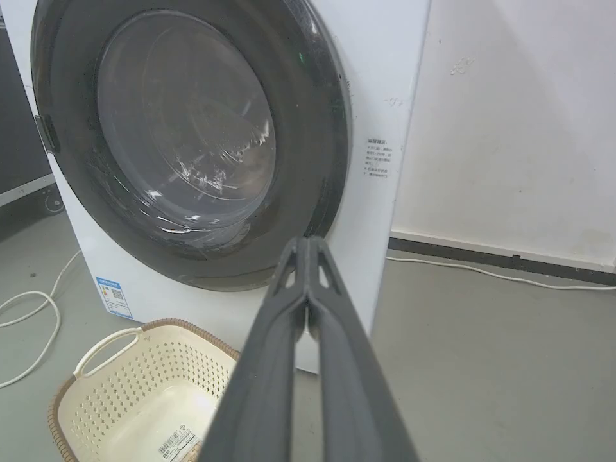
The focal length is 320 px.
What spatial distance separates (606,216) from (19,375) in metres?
1.467

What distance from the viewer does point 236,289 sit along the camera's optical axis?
0.505 metres

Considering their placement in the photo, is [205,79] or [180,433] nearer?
[205,79]

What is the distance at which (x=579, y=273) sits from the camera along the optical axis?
90.5cm

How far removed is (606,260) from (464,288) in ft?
1.373

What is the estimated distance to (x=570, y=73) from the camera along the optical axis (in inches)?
27.75

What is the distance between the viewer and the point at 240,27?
0.334 metres

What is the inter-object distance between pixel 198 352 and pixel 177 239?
222mm

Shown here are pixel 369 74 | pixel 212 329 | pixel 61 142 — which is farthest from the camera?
pixel 212 329

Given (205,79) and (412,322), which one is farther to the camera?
(412,322)

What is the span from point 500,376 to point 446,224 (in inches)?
17.46

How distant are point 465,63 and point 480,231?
1.533ft

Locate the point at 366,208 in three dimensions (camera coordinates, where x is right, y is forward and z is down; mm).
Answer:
(77, 415, -29)

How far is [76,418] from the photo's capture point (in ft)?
1.510

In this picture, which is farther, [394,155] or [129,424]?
[129,424]

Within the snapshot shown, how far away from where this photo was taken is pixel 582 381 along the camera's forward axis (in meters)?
0.650

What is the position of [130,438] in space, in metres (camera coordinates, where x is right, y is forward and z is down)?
(-0.309, 0.526, 0.362)

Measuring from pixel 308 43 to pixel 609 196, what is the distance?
0.939 m

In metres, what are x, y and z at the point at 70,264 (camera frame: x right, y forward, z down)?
(-0.751, 0.957, 0.105)

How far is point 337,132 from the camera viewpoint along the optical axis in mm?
327

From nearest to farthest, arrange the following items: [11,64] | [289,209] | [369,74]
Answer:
[369,74]
[289,209]
[11,64]

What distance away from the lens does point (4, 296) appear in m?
0.823

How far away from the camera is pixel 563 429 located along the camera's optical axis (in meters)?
0.565
